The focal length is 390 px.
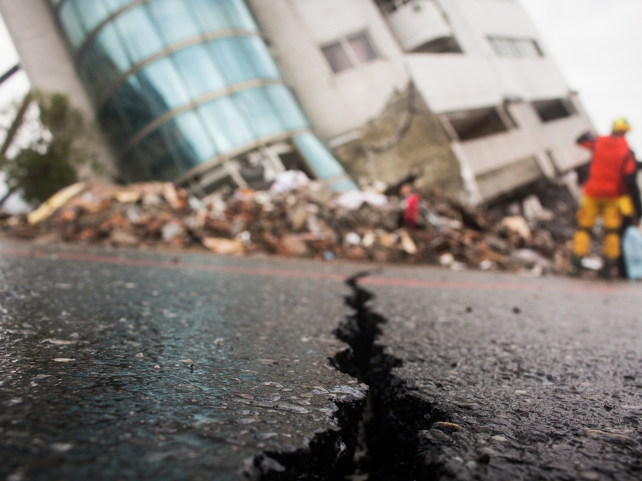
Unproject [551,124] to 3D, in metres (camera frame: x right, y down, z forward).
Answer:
(7.79, -3.91, 12.92)

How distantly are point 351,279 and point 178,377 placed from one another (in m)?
1.96

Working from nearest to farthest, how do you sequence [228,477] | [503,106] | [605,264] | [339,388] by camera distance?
[228,477], [339,388], [605,264], [503,106]

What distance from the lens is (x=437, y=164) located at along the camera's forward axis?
382 inches

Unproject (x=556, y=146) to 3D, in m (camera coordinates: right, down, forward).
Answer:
(7.71, -3.07, 12.54)

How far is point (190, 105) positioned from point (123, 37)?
241cm

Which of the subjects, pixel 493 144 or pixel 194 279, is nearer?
pixel 194 279

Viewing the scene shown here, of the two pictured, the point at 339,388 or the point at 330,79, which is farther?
the point at 330,79

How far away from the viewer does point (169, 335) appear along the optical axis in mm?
970

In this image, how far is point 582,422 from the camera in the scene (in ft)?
2.04

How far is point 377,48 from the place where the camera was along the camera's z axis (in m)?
10.2

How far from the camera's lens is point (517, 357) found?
3.25ft

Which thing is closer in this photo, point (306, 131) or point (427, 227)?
point (427, 227)

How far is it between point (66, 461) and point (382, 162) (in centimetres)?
1017

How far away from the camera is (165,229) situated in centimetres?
518

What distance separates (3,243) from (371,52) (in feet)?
30.5

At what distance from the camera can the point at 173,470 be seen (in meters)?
0.40

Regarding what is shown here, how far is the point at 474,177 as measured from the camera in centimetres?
980

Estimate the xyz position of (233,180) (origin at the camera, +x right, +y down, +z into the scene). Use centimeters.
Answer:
(-194, -135, 887)

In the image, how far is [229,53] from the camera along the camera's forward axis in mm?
9472

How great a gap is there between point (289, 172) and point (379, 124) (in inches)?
152

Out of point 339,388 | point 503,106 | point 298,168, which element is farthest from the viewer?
point 503,106

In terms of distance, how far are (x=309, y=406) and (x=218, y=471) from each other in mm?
243
